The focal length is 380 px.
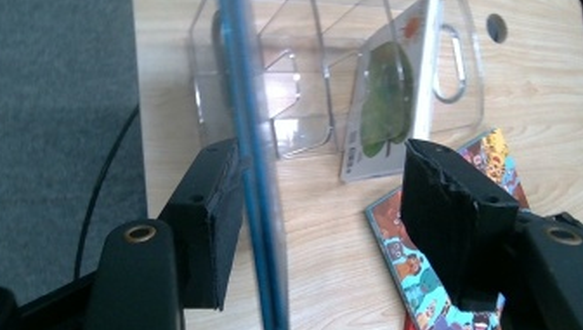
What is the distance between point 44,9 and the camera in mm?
915

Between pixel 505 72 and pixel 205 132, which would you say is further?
pixel 505 72

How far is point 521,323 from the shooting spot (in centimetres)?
6.9

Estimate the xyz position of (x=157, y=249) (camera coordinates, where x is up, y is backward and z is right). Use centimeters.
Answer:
(-1.5, -6.5, -2.3)

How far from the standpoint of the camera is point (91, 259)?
2.975ft

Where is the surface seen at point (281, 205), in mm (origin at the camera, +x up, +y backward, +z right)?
(-45, -422, -11)

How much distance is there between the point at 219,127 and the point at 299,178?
10.7 cm

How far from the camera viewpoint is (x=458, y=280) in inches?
3.11

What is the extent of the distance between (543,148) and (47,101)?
105.8 centimetres

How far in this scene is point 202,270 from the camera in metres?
0.076

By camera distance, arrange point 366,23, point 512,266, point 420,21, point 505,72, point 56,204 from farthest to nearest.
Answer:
point 56,204, point 505,72, point 366,23, point 420,21, point 512,266

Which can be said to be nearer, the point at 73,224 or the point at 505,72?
the point at 505,72

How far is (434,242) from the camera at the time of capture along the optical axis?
9.0 cm

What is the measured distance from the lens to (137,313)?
52mm

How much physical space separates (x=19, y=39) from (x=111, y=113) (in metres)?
0.266

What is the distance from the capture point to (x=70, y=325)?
0.209 ft

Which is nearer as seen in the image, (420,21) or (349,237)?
(420,21)

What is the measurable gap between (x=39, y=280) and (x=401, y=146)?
0.899m

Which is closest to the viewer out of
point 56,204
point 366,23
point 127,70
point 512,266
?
point 512,266

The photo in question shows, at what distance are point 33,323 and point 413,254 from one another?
45.9 centimetres

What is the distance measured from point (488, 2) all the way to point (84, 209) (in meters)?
0.954

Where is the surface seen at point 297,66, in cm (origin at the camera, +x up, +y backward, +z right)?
(11.6, -44.7, 0.7)

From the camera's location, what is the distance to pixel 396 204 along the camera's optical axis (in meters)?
0.465
